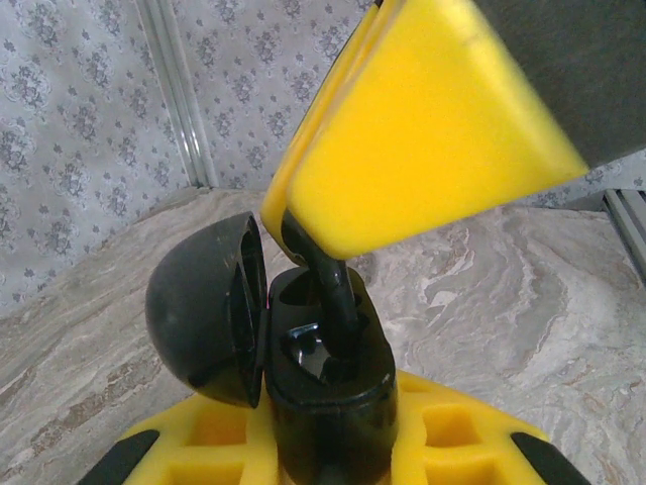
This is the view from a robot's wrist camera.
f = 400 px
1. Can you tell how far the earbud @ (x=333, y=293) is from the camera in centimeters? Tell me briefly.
It's 6.8 cm away.
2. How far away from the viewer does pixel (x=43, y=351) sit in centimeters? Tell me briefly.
Looks like 41.7 cm.
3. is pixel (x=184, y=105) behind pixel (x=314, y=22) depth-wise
yes
